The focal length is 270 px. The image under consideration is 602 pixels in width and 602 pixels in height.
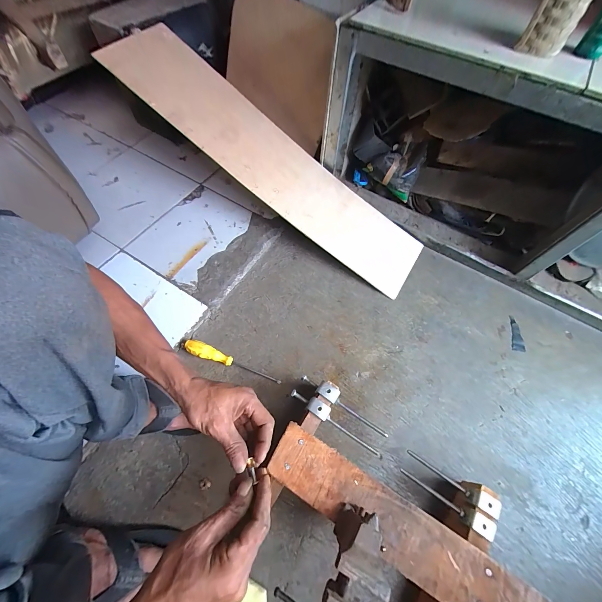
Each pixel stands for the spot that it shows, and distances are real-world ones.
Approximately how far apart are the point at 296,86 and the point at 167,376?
3.292 ft

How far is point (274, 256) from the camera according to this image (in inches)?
28.97

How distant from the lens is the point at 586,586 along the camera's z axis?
0.441 m

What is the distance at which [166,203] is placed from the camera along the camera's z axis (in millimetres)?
758

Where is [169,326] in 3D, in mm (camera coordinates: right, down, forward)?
(-299, 57, 608)

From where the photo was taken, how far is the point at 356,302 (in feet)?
2.200

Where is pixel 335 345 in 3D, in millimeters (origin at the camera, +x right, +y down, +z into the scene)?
(80, 103, 617)

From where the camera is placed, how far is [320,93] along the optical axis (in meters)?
0.952

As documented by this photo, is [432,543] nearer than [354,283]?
Yes

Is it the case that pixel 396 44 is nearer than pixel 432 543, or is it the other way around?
pixel 432 543

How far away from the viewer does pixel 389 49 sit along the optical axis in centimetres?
48.0

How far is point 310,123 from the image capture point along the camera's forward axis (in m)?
1.094

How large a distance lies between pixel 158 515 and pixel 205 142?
76.0 centimetres

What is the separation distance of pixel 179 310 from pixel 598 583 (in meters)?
0.915

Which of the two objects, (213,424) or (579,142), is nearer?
(213,424)

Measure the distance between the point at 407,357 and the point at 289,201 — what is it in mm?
470

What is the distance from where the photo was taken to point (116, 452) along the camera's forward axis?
504 millimetres

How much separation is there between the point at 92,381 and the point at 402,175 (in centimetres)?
78.7

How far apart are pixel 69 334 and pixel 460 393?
661 mm

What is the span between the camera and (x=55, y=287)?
195 mm

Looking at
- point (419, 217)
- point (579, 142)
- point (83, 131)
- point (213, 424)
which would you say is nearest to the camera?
point (213, 424)

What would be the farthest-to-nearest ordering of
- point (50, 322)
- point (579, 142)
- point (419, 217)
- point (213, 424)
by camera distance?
point (419, 217) > point (579, 142) > point (213, 424) > point (50, 322)

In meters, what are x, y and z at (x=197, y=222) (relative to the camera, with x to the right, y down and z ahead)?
(-0.287, -0.218, 0.740)
